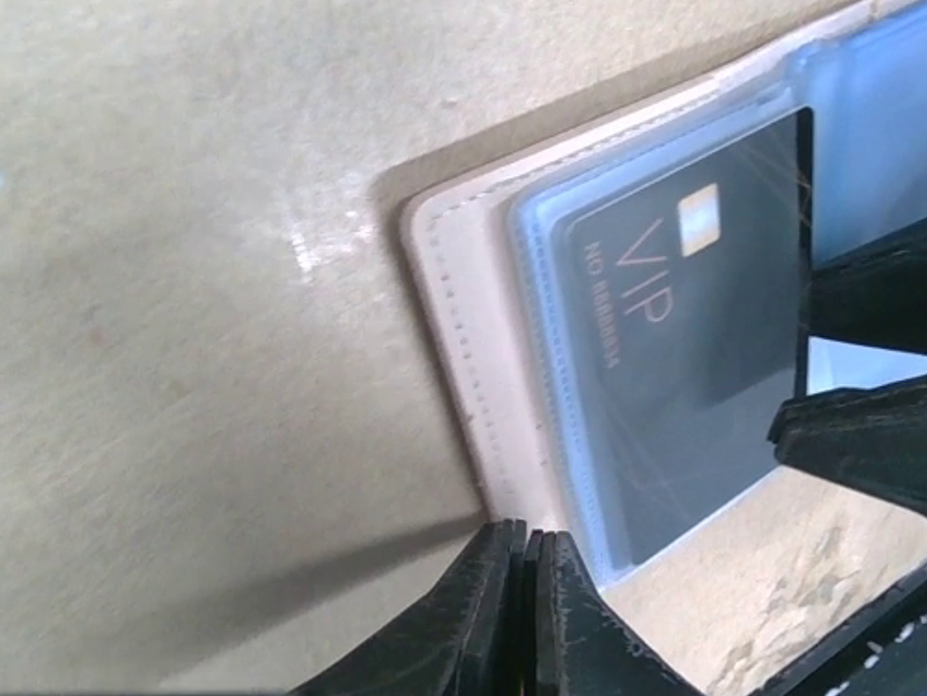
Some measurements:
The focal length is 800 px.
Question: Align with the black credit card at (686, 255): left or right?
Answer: Right

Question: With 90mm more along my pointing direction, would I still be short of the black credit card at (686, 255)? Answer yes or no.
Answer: No

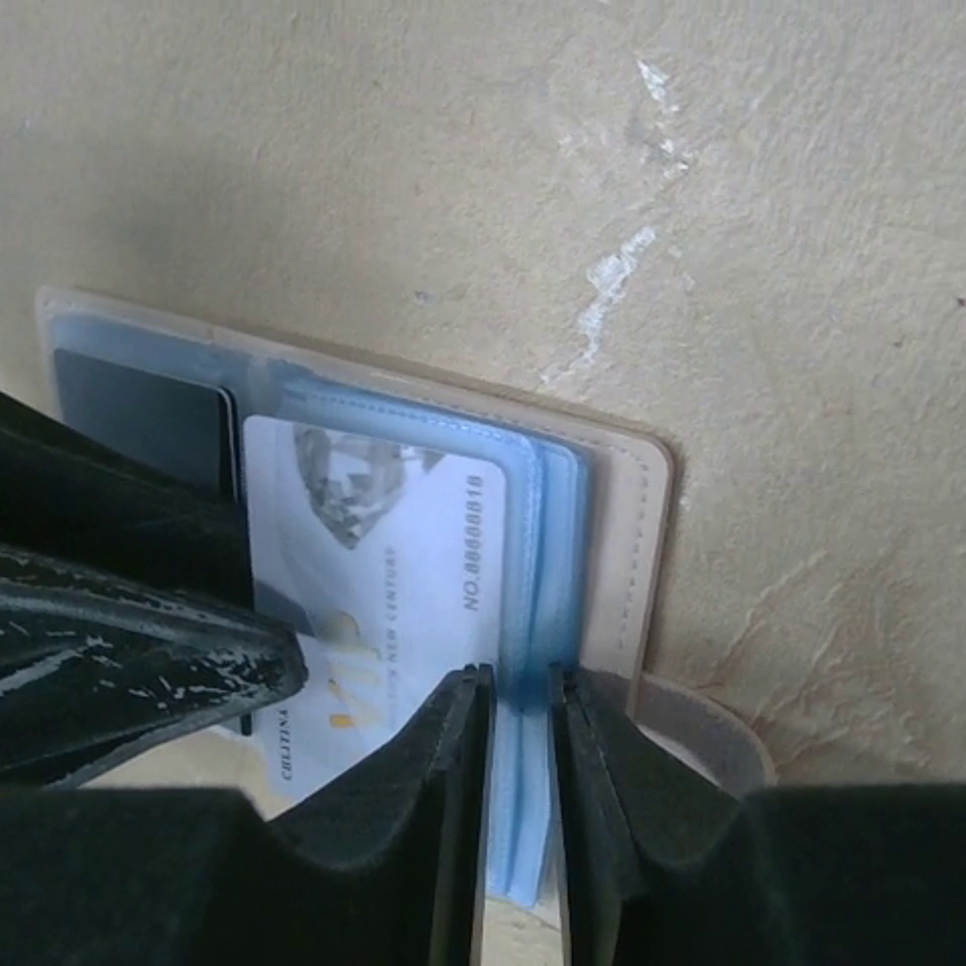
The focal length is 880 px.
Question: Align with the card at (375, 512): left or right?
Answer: Left

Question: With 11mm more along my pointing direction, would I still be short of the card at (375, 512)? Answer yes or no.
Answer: Yes

